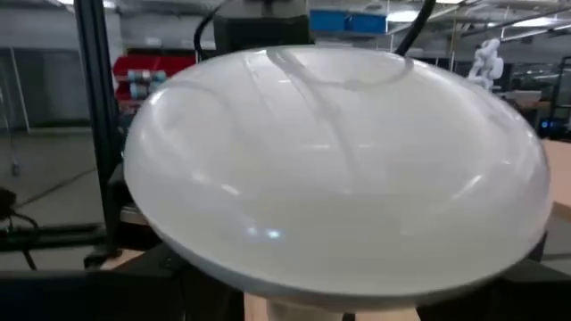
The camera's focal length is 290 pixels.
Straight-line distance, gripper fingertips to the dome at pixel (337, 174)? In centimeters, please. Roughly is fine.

5

